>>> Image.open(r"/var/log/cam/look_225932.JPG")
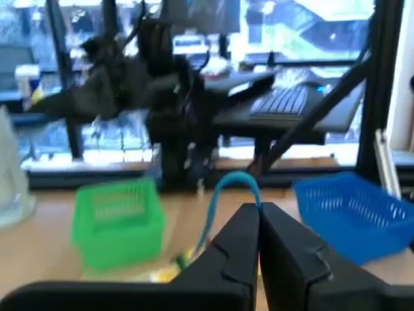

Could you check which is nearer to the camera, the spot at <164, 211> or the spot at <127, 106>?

the spot at <127, 106>

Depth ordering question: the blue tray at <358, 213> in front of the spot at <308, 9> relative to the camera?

yep

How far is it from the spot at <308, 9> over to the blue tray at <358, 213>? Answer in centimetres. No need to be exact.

approximately 247 centimeters

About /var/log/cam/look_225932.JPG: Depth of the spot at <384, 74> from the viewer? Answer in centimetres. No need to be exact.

approximately 51 centimeters

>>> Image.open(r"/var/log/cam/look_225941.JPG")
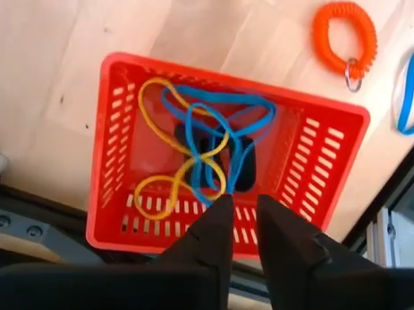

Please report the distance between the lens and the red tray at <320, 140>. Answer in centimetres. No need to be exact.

approximately 20 centimeters

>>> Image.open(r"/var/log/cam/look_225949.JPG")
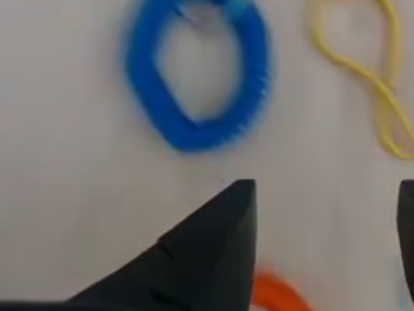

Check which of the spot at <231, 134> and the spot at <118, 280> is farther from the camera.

the spot at <231, 134>

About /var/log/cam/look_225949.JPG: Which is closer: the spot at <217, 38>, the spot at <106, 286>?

the spot at <106, 286>

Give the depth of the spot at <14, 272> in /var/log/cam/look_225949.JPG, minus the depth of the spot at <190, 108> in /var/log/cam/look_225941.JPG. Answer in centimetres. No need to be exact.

-3 centimeters

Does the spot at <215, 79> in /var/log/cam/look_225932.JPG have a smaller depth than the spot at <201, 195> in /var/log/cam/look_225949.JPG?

nope

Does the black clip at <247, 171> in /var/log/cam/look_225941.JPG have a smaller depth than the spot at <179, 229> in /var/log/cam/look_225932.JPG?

yep

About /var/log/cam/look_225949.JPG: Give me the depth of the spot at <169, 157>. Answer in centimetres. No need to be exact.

approximately 16 centimeters

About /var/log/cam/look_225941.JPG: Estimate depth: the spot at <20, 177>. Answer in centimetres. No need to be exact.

approximately 21 centimeters

